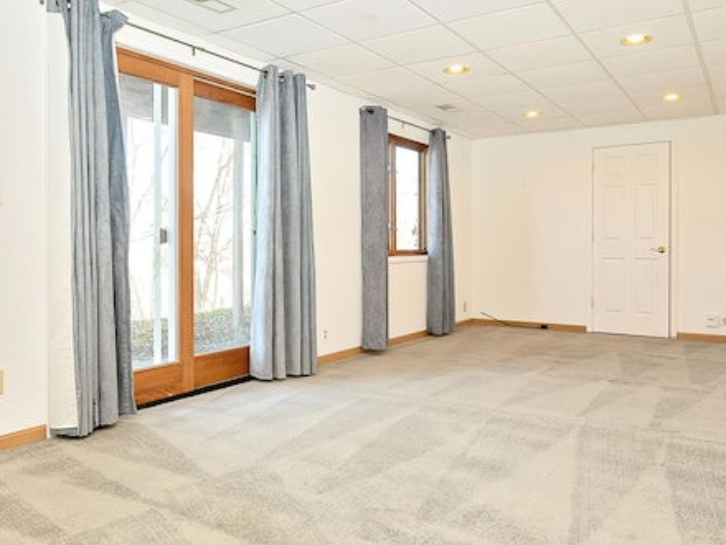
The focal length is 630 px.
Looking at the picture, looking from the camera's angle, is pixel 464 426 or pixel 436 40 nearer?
pixel 464 426

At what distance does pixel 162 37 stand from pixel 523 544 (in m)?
3.52

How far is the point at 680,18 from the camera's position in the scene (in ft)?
12.3

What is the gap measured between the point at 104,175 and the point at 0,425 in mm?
1355

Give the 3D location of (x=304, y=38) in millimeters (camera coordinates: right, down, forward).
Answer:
(-390, -1557, 4182)

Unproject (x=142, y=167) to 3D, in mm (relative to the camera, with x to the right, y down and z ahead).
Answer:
(-1384, -659, 3958)

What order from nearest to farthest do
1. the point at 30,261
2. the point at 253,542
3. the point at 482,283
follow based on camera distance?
the point at 253,542 → the point at 30,261 → the point at 482,283

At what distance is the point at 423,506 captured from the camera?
2.43 m

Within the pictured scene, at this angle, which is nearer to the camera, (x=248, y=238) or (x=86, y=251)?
(x=86, y=251)

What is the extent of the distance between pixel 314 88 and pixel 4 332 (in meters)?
3.15

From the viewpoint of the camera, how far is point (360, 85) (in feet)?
17.6

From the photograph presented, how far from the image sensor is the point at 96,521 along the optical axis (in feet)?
7.55

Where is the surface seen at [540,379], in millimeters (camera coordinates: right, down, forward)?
(1327, 795, 4687)

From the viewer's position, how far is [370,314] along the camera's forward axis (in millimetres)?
5811

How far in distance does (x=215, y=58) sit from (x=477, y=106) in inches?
110

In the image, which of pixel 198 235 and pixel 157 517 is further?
pixel 198 235

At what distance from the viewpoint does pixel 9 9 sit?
3110 mm

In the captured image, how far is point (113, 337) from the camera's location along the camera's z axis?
344cm

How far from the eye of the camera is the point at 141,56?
3873 millimetres

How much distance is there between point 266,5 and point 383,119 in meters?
2.44

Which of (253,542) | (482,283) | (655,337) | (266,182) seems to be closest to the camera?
(253,542)

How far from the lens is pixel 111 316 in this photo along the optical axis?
3.43 metres

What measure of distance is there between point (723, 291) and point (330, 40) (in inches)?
194
